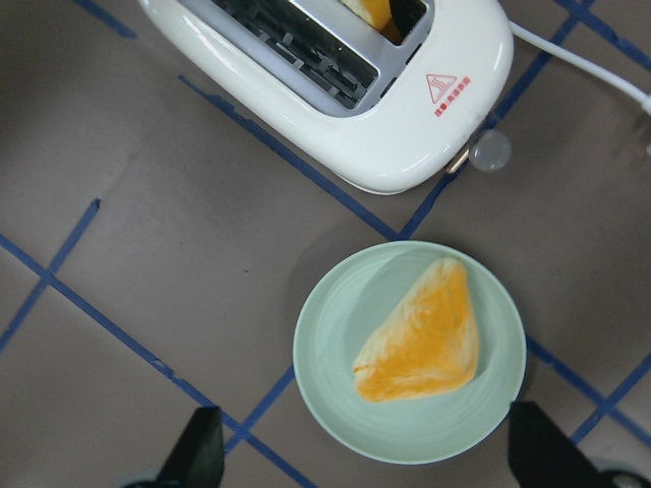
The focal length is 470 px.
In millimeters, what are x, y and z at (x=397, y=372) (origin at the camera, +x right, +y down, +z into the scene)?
(54, 109, 389)

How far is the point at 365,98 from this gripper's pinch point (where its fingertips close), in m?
0.171

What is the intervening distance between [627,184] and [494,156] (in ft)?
0.638

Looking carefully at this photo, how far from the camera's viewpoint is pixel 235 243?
434 mm

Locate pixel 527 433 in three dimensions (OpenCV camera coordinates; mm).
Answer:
(55, 54, 132)

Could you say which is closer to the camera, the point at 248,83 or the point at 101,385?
the point at 248,83

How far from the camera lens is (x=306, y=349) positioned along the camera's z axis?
1.388 ft

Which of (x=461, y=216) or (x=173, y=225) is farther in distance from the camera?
(x=173, y=225)

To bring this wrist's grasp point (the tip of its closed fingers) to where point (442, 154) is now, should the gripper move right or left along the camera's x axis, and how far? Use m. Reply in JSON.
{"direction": "right", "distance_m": 0.050}

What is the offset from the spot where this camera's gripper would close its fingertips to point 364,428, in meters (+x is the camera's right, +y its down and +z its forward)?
(0.019, 0.111, 0.269)

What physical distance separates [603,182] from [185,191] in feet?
1.201

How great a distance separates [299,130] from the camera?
264 millimetres

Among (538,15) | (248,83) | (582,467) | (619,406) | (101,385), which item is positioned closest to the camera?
(582,467)

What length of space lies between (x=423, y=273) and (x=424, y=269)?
14mm

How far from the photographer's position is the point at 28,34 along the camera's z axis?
0.432 metres

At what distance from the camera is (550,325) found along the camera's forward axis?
412 mm

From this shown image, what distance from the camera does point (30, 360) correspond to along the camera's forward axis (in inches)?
18.45

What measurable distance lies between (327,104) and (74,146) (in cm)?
29.8

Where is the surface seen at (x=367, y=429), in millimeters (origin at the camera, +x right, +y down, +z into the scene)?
(33, 172, 429)

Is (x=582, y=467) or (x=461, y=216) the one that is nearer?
(x=582, y=467)

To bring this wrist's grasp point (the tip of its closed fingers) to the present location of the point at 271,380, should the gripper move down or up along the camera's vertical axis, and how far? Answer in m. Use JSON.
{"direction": "down", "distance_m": 0.073}

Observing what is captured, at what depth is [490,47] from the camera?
0.810 ft

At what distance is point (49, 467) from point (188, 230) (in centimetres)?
29.3

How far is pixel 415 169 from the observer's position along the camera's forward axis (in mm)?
261

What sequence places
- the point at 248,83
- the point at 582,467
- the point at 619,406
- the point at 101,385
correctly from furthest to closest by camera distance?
the point at 101,385 > the point at 619,406 > the point at 248,83 > the point at 582,467

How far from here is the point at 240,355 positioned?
446 mm

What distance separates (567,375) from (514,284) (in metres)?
0.095
